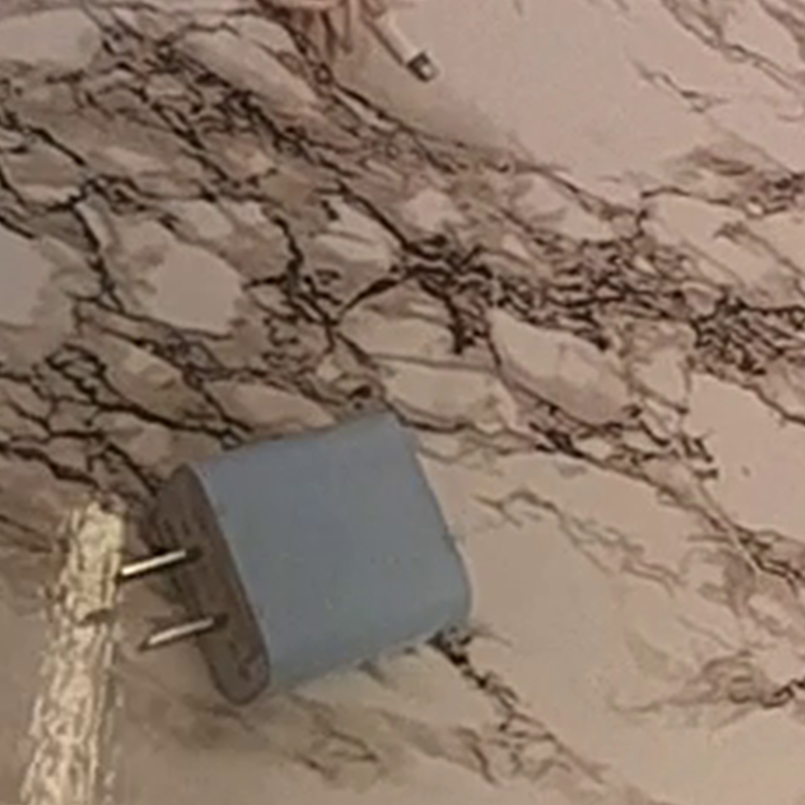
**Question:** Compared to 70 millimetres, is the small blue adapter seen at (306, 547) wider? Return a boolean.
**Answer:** false

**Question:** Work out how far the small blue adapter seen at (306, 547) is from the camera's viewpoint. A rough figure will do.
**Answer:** It's roughly 200 millimetres from the lens.

